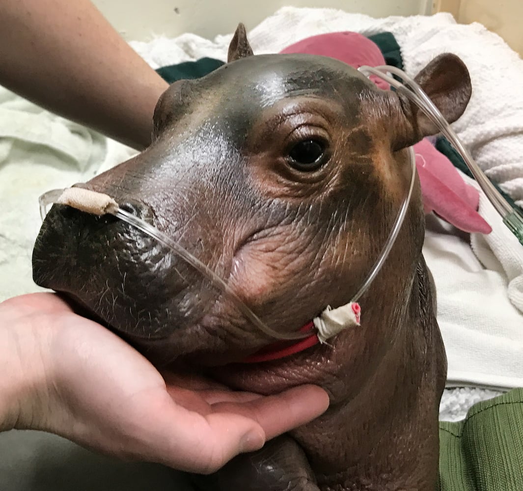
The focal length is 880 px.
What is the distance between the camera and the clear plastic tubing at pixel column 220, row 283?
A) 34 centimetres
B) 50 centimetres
B

